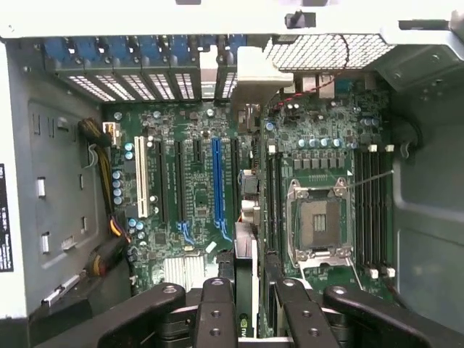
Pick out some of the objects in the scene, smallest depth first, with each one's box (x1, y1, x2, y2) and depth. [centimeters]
- black cable bundle: [78, 117, 113, 215], 24.1 cm
- black cable bundle: [393, 113, 424, 151], 29.8 cm
- green motherboard: [105, 80, 393, 298], 30.8 cm
- black cable bundle: [381, 278, 413, 312], 32.7 cm

